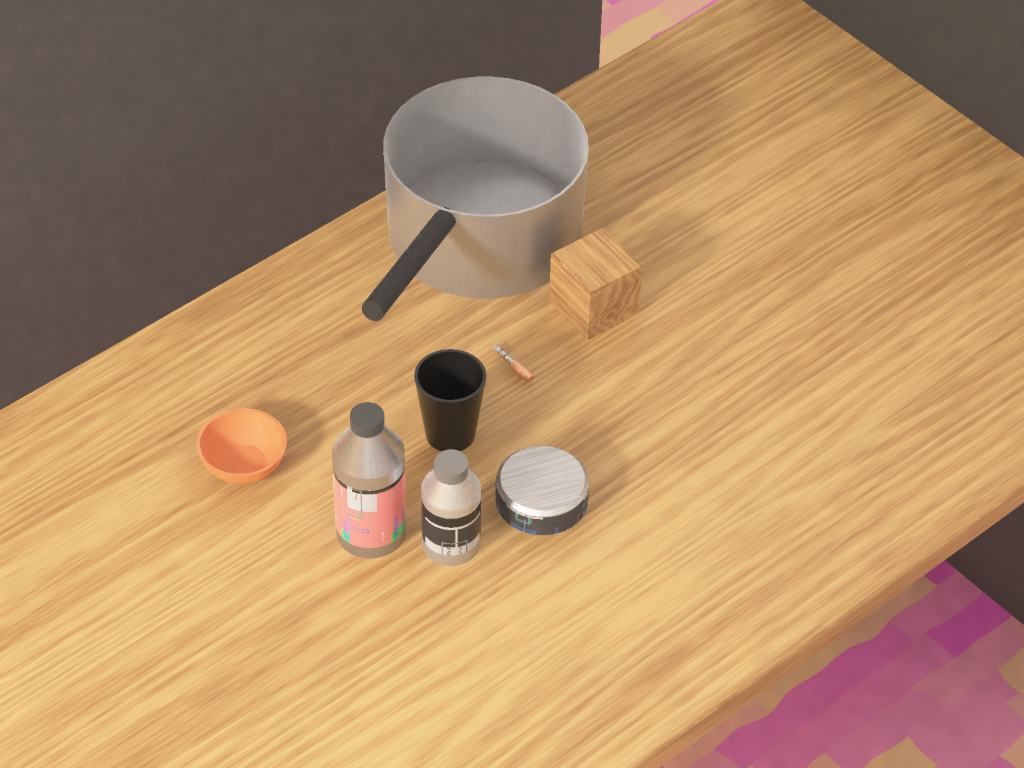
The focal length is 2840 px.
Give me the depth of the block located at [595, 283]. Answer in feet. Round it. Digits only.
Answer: 9
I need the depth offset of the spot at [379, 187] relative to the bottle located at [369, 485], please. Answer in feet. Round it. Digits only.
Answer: 3
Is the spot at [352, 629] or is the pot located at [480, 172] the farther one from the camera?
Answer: pot located at [480, 172]
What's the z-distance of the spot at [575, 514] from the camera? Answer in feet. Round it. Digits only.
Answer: 8
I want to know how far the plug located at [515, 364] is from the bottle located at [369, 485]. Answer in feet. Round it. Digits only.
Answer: 1
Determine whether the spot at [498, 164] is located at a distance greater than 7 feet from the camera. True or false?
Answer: true
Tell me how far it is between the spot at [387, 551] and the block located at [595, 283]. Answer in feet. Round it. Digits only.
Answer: 1
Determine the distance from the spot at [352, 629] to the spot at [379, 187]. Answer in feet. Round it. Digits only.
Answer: 3
